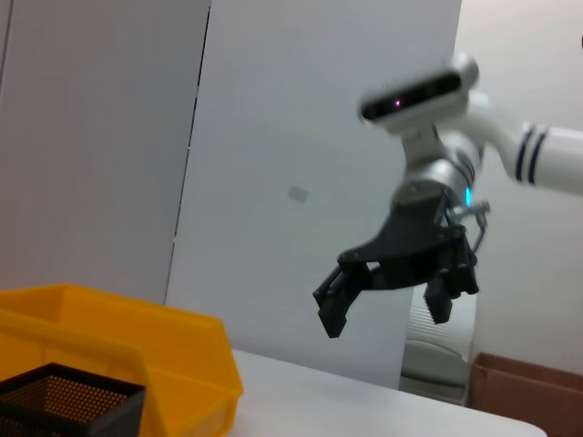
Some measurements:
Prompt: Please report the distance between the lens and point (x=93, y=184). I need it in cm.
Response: Approx. 71.6 cm

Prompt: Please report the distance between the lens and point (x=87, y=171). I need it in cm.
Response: Approx. 70.2 cm

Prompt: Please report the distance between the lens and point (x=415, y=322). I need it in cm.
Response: Approx. 283.0 cm

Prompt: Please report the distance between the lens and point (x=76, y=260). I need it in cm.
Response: Approx. 70.7 cm

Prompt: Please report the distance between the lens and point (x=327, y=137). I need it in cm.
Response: Approx. 89.7 cm

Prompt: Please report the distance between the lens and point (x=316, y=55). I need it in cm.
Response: Approx. 90.4 cm

